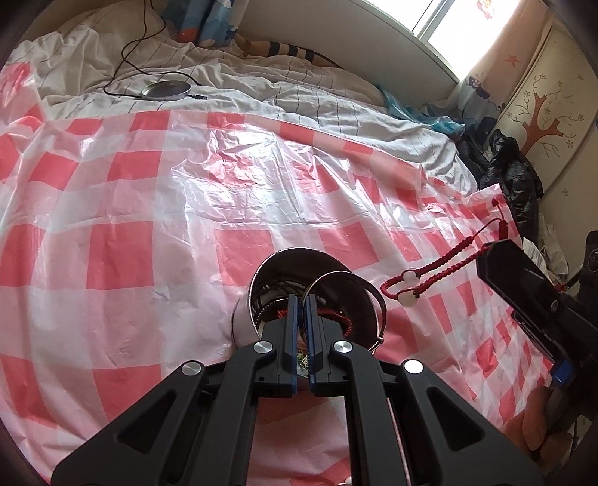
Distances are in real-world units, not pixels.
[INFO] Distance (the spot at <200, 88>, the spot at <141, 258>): 15.8 inches
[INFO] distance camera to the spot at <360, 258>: 9.6 inches
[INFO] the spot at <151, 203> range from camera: 6.6 inches
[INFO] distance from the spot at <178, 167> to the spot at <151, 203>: 2.3 inches
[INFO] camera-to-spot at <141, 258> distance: 5.6 inches
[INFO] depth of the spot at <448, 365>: 7.2 inches
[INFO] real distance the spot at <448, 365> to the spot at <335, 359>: 8.1 inches
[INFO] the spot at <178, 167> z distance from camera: 8.1 inches
